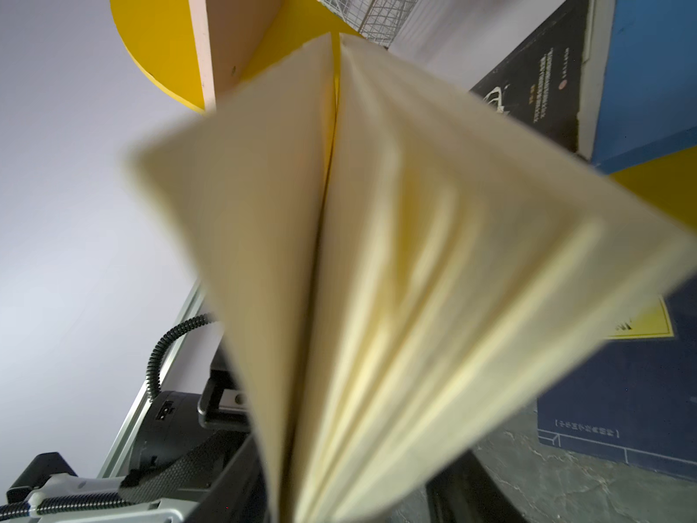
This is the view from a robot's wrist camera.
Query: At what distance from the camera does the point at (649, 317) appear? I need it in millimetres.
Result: Approximately 231 millimetres.
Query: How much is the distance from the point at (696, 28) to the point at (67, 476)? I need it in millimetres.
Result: The distance is about 562 millimetres.
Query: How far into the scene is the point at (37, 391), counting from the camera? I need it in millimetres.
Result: It's roughly 533 millimetres from the lens.
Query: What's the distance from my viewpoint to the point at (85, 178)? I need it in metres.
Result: 0.568 metres or so.
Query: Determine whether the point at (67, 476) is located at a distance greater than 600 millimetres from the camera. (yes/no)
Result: no
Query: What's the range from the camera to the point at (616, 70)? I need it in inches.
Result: I'd say 7.5 inches.
